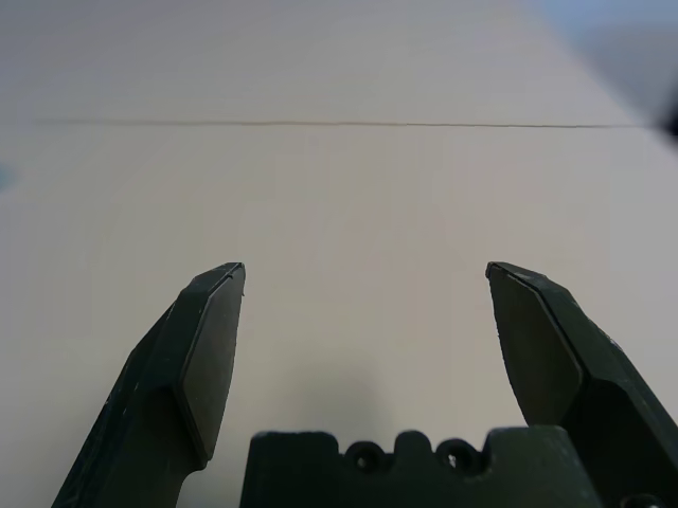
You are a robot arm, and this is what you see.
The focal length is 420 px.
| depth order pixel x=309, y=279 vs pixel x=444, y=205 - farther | pixel x=444, y=205 |
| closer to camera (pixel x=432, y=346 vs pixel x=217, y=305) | pixel x=217, y=305 |
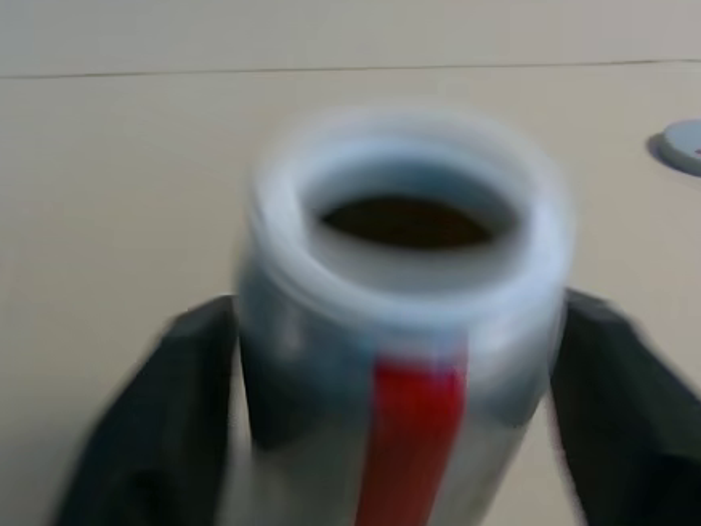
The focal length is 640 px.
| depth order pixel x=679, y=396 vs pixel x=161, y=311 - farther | pixel x=161, y=311 |
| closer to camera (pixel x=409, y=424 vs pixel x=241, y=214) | pixel x=409, y=424 |
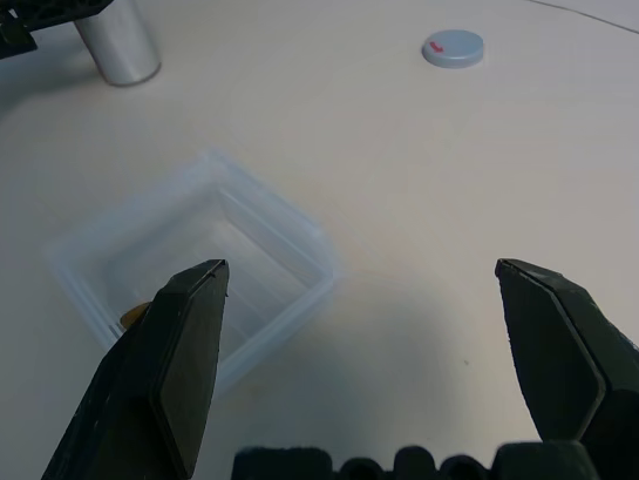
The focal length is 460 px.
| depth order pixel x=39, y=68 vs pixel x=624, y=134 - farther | pixel x=39, y=68 |
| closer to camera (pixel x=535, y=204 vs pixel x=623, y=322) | pixel x=623, y=322 |
